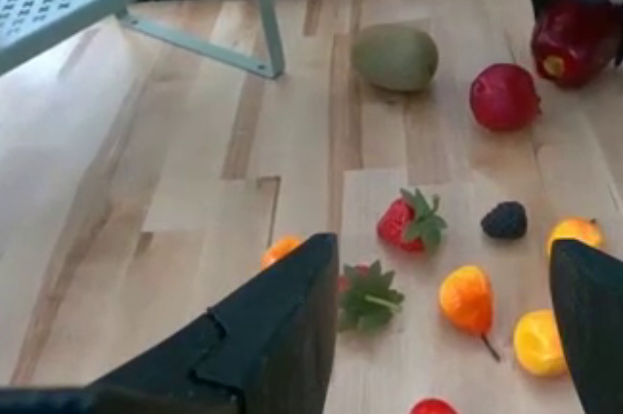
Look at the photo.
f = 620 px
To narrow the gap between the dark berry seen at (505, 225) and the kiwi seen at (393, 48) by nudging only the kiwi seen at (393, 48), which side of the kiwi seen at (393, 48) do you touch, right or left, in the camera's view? Left
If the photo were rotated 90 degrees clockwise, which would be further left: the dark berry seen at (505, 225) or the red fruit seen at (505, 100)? The dark berry
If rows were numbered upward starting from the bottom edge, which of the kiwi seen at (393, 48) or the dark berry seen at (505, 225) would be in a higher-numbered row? The kiwi
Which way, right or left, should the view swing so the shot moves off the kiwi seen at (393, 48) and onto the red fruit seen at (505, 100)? Right
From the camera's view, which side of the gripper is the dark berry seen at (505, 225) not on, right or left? Left
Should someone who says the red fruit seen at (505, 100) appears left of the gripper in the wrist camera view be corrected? Yes
